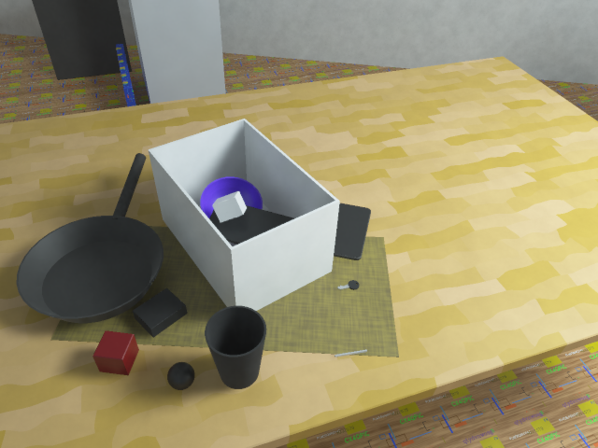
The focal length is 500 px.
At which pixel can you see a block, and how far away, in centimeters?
(229, 206), 85.2 centimeters

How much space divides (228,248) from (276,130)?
0.610m

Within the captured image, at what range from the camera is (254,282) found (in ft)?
2.602

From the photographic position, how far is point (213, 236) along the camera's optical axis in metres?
0.759

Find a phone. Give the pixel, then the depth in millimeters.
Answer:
(351, 231), 984 millimeters

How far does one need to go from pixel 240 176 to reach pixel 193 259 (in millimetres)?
228

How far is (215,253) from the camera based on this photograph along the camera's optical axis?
78.5 centimetres

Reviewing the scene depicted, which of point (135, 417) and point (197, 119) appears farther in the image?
point (197, 119)

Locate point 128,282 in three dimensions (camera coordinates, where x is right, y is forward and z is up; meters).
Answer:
(-0.302, 0.876, -0.103)

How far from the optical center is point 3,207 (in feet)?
3.332

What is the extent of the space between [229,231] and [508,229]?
57.0 cm

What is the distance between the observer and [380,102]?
1.386m

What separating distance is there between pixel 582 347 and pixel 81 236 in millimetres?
1579

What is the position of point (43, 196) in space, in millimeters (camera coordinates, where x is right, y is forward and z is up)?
(-540, 1045, 58)

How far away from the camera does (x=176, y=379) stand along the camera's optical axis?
710 mm

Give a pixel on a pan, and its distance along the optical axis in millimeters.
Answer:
(92, 263), 906 millimeters

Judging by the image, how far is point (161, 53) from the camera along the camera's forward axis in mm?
2415

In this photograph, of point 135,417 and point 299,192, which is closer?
point 135,417

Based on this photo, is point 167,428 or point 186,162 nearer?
point 167,428

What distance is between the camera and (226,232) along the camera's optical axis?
2.883 feet

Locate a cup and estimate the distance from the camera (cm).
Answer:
(236, 339), 75.5 cm
